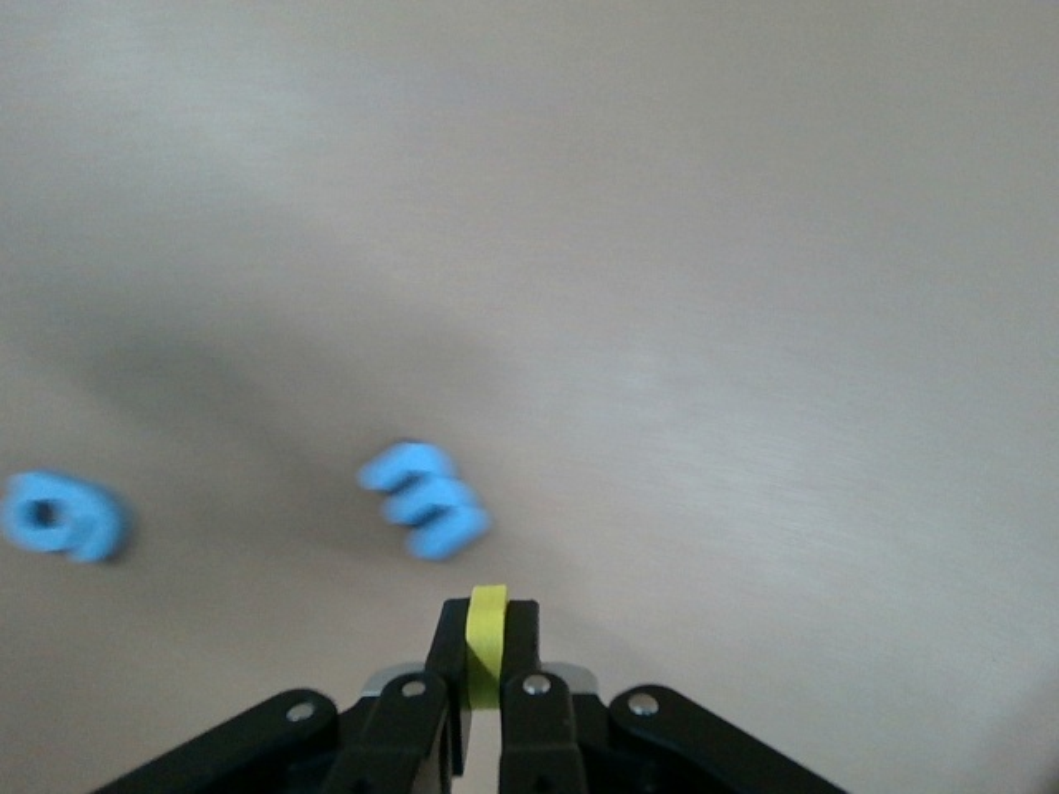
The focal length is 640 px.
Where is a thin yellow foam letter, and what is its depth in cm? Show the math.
Pixel: (487, 640)
Opposite edges: (479, 709), (488, 587)
Size in pixels = √((488 − 479)² + (709 − 587)²) = 122 px
Physical size ≈ 2.7 cm
Distance = focal length × physical size / size in pixels = 640 × 2.7 / 122 = 14.2 cm
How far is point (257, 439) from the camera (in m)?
0.212
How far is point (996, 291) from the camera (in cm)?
22.8
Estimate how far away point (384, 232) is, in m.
0.213
